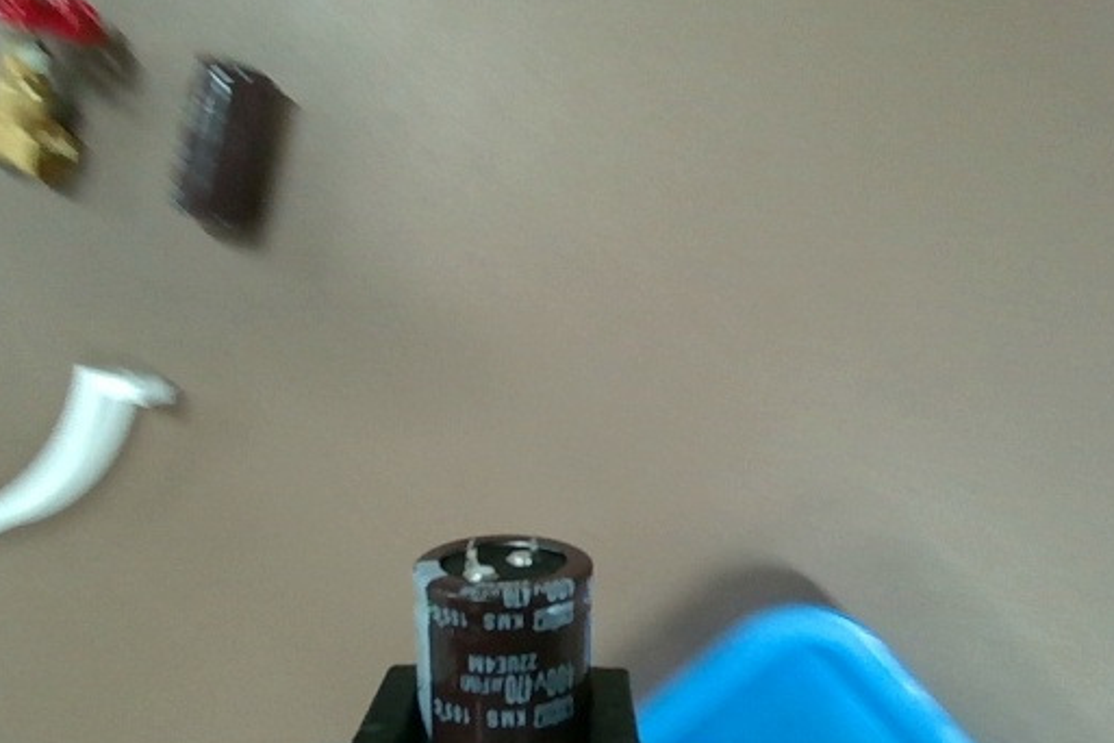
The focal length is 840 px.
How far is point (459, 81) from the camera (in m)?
0.342
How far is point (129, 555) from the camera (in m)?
0.376
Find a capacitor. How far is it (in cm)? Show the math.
Pixel: (502, 689)
Edge pixels: (420, 694), (585, 694)
Span in the image = 585 - 420 = 165 px
Real span ~ 2.7 cm
Depth = focal length * real span / span in the image = 840 * 2.7 / 165 = 13.7 cm
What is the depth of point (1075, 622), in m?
0.342
